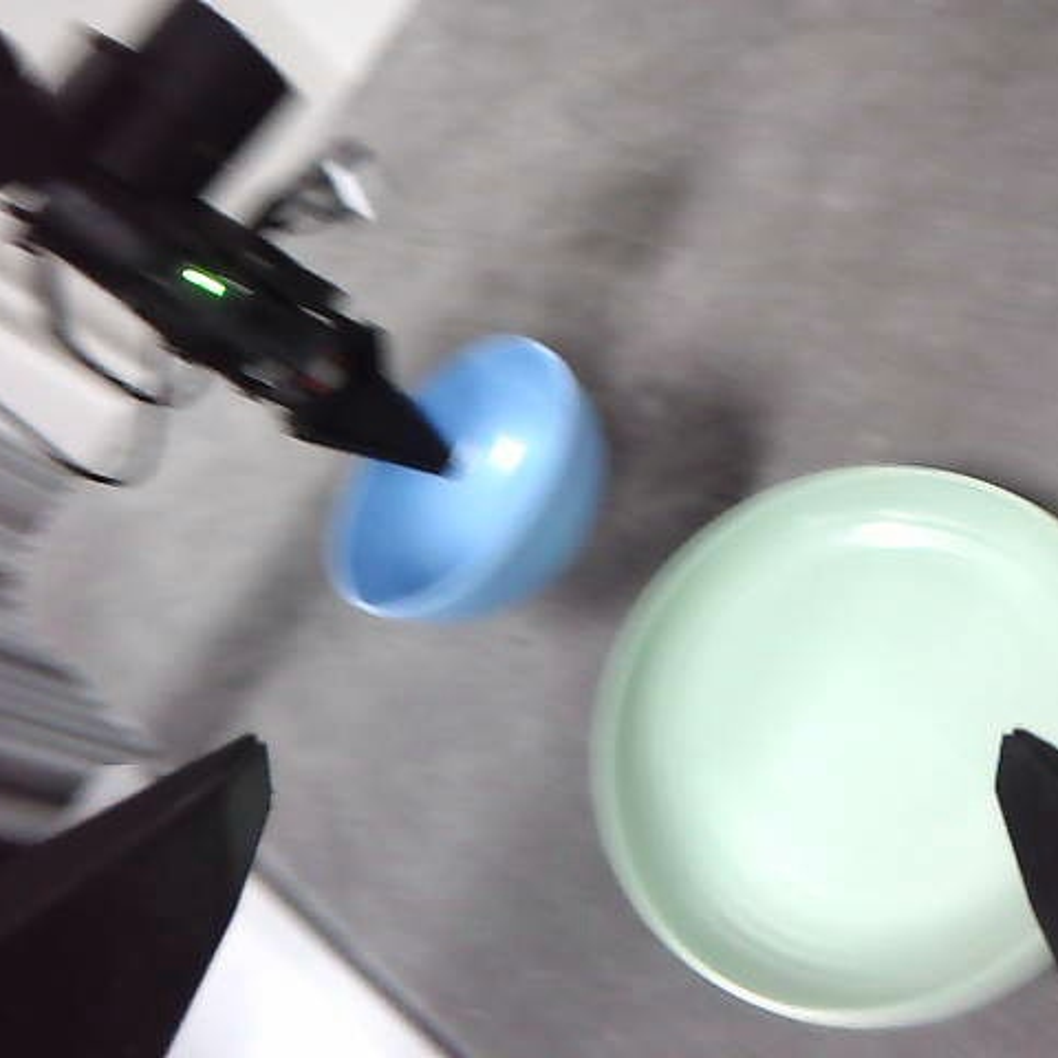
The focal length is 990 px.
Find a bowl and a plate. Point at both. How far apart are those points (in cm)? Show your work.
Bowl: at (463, 497), depth ≈ 48.9 cm
Plate: at (880, 730), depth ≈ 36.9 cm
Difference across the image ≈ 19.7 cm
Depth difference = 48.9 − 36.9 = 12.0 cm
Straight-line distance = √(difference across the image² + depth difference²) = √(19.7² + 12.0²) = 23.1 cm
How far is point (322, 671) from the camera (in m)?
0.540
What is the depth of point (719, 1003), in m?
0.360
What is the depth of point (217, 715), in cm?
56.7
